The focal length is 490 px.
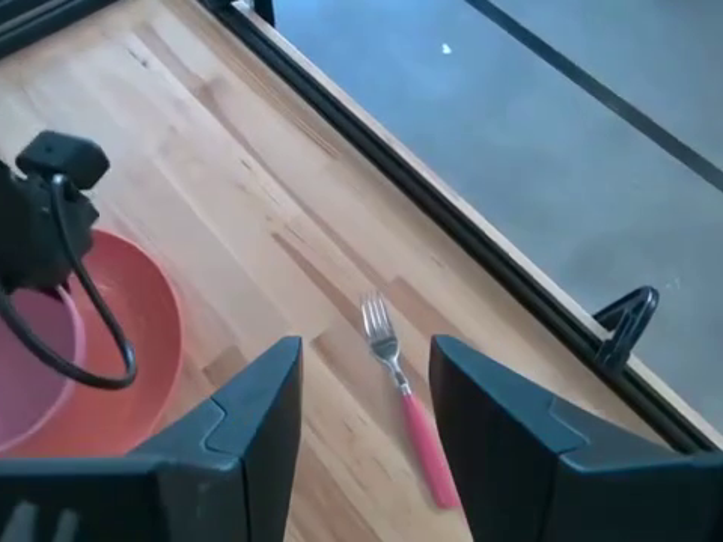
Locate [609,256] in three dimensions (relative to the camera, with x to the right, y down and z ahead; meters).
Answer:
(0.784, -0.045, 1.625)

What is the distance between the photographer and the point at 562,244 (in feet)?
5.334

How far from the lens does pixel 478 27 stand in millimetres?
2006

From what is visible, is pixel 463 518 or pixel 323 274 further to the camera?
pixel 323 274

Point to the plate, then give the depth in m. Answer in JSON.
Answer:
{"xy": [143, 307], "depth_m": 0.451}

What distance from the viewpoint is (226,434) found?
6.2 centimetres

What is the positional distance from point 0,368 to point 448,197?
45.2cm

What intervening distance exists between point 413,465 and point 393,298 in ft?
0.512

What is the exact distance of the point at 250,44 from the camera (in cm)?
60.7

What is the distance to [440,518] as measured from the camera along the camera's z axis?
0.418 metres

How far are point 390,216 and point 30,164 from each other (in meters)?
0.335

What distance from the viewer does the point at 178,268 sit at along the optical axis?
481 millimetres

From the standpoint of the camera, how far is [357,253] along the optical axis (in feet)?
1.671

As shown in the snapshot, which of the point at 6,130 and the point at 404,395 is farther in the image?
the point at 6,130

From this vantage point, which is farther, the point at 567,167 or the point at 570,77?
the point at 570,77

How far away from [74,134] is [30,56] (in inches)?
5.68

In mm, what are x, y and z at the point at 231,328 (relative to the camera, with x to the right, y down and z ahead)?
(-126, 56, 463)

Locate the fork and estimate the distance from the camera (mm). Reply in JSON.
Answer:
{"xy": [410, 399], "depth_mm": 451}

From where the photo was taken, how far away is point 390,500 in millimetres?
419
